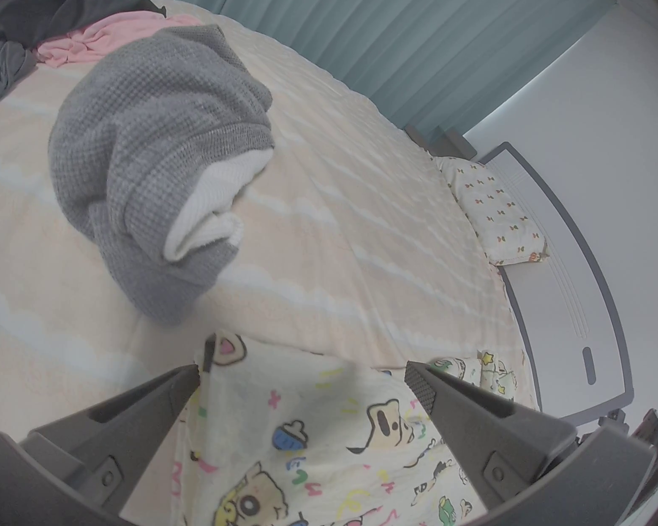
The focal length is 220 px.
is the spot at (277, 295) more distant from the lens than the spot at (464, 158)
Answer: no
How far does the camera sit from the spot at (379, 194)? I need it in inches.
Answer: 13.5 inches
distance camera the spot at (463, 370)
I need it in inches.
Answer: 9.6 inches
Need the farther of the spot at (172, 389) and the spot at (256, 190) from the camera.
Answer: the spot at (256, 190)
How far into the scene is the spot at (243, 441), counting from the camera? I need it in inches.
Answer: 3.0 inches
